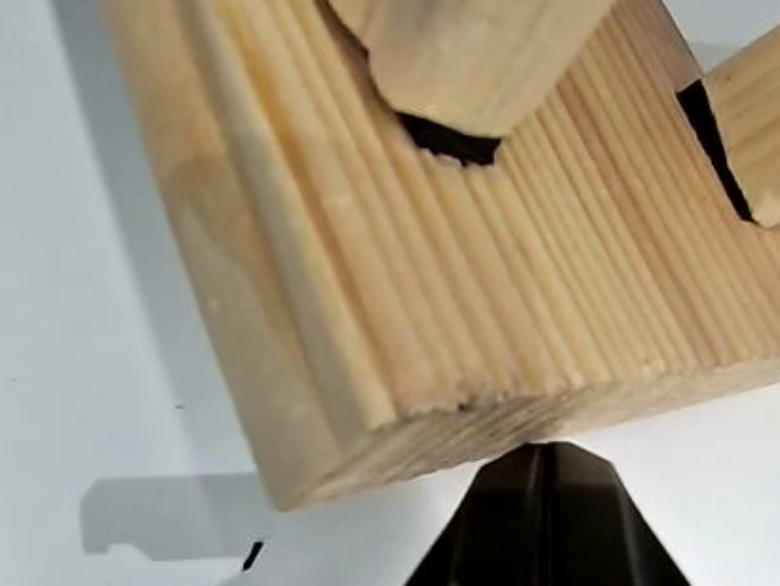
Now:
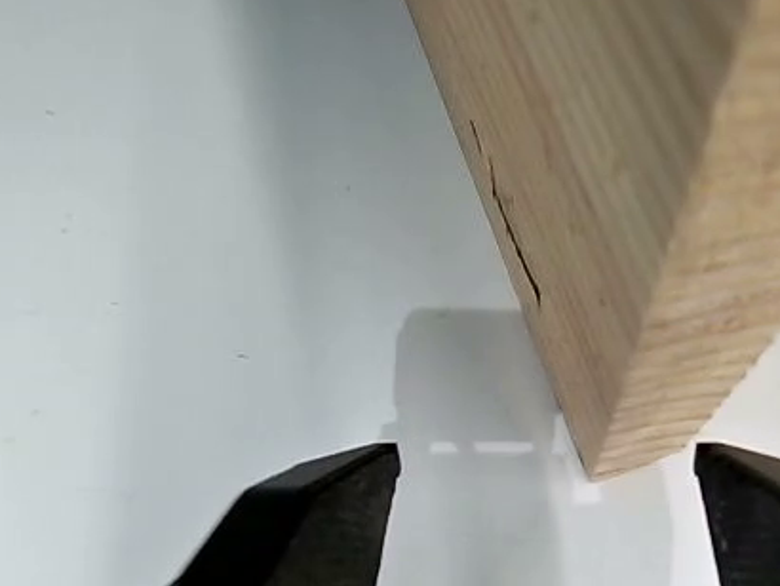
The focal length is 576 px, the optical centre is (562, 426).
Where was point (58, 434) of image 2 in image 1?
[35, 547]
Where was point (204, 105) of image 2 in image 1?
[76, 140]
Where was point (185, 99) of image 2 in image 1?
[52, 137]
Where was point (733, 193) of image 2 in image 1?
moved
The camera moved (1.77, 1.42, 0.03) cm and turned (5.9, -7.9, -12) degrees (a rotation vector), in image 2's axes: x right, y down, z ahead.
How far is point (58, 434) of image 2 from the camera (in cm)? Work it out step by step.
In image 1: (35, 547)
Lens distortion: small
Without the rotation = (35, 547) rotated by (-5.9, 7.9, 12) degrees = (141, 498)
Disparity in x = 141 - 58 = 83 px
Pixels from centre = 141 - 562 = -421 px
Depth = (focal length × move right - pixels from centre × move ahead) / disparity = (576 × 1.77 - (-421) × 0.03) / 83 = (1019.52 - (-12.63)) / 83 = 1032.15 / 83 = 12.4 cm
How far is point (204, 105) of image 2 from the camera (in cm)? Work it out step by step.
In image 1: (76, 140)
Lens distortion: small
Without the rotation = (76, 140) rotated by (-5.9, 7.9, 12) degrees = (269, 158)
Disparity in x = 269 - 204 = 65 px
Pixels from centre = 269 - 562 = -293 px
Depth = (focal length × move right - pixels from centre × move ahead) / disparity = (576 × 1.77 - (-293) × 0.03) / 65 = (1019.52 - (-8.79)) / 65 = 1028.31 / 65 = 15.8 cm
